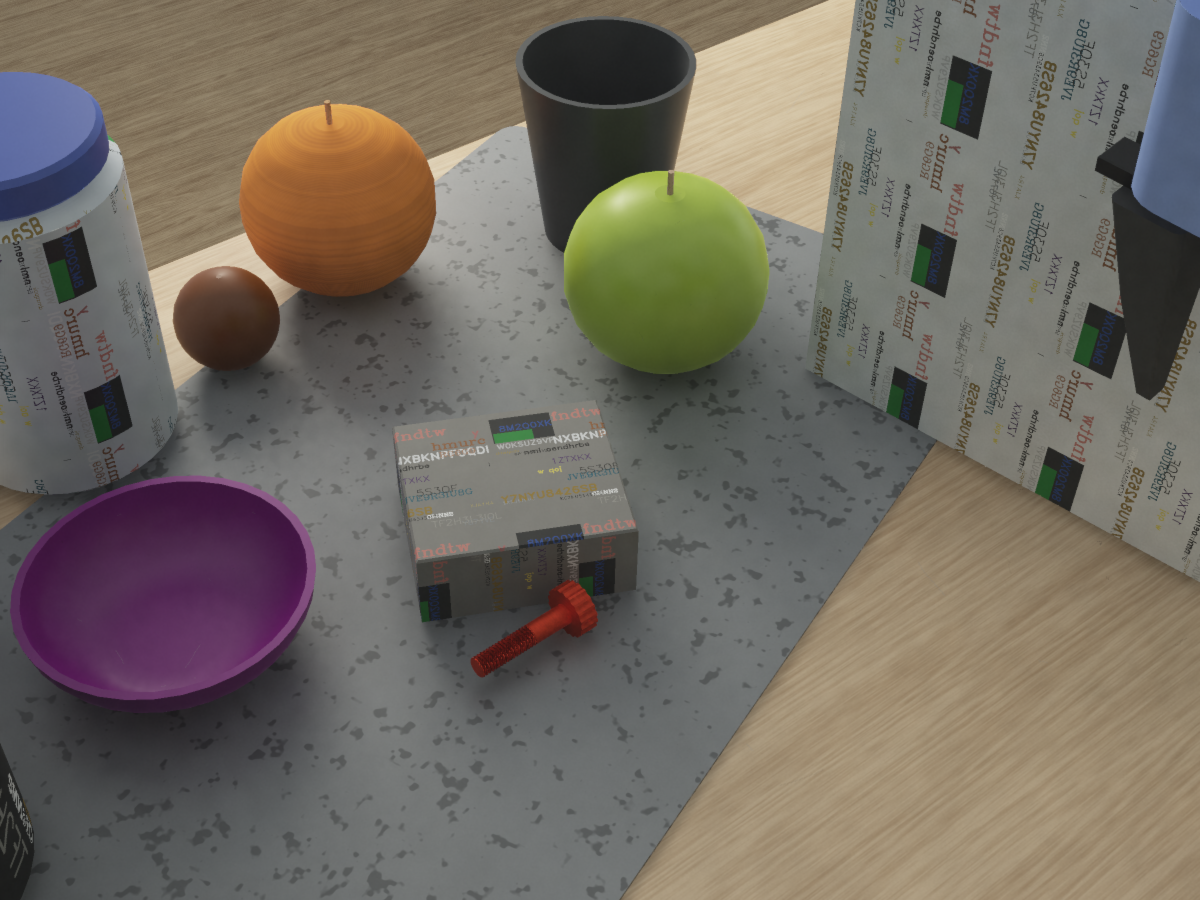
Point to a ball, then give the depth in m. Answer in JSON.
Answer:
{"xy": [226, 318], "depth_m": 0.631}

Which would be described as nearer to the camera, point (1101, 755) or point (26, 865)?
point (26, 865)

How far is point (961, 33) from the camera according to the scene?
1.735 feet

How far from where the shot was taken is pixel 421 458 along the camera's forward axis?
57.8 centimetres

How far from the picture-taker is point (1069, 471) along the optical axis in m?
0.60

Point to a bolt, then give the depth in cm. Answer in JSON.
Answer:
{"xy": [561, 614], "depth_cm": 55.1}

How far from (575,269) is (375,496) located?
0.12 meters

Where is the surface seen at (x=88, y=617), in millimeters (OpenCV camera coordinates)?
(-178, 58, 555)

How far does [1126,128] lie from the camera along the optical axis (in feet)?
1.66

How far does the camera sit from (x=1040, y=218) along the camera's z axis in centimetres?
54.6

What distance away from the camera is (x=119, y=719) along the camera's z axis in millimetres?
532

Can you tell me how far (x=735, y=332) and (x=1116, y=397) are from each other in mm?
148

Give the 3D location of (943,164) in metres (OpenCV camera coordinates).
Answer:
(0.121, -0.101, 0.562)

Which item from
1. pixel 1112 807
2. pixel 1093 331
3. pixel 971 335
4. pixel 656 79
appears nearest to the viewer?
pixel 1112 807

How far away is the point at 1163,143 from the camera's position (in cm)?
42.2

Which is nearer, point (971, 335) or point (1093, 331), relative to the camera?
point (1093, 331)

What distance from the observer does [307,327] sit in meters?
0.68

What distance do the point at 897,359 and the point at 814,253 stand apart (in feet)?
0.38

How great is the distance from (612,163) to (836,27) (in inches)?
10.50
